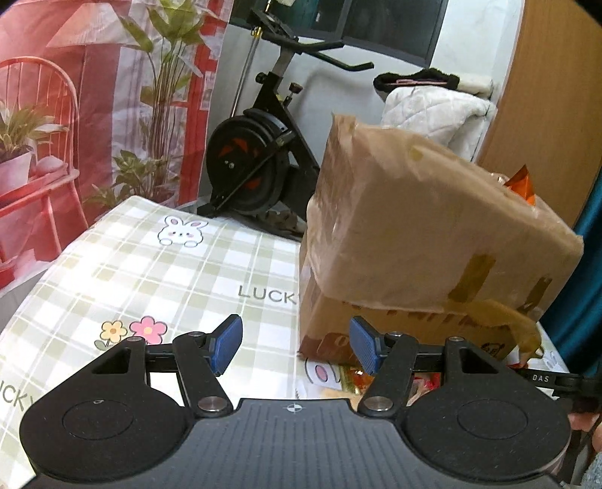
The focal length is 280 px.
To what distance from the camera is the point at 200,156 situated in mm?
987

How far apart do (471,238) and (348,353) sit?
0.165 meters

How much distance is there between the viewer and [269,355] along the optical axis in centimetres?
28.1

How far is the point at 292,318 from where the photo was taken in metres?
0.330

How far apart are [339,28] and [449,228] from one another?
57.94 inches

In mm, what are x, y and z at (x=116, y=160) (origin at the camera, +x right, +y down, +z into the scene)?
(-548, -291, 692)

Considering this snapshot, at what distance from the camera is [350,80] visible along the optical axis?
109.6cm

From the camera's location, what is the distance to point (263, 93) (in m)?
1.037

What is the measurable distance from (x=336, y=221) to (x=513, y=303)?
0.210m

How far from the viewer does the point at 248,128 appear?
1115 millimetres

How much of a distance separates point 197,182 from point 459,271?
1042 millimetres

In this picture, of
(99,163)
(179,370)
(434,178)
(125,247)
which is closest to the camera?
(179,370)

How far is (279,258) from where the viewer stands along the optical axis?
0.415 meters

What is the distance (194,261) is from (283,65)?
981 millimetres

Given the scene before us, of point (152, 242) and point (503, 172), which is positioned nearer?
point (152, 242)

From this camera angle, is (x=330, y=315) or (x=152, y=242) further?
(x=152, y=242)

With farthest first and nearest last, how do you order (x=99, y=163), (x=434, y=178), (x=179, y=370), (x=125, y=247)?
(x=99, y=163) → (x=125, y=247) → (x=434, y=178) → (x=179, y=370)

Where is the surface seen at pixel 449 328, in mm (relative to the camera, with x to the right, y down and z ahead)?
(154, 73, 250)

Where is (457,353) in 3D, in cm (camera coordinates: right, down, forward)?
(5.4, 3.2, 8.0)

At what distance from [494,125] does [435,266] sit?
0.524 metres

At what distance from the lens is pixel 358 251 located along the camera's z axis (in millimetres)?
205

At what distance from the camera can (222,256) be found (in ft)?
1.273
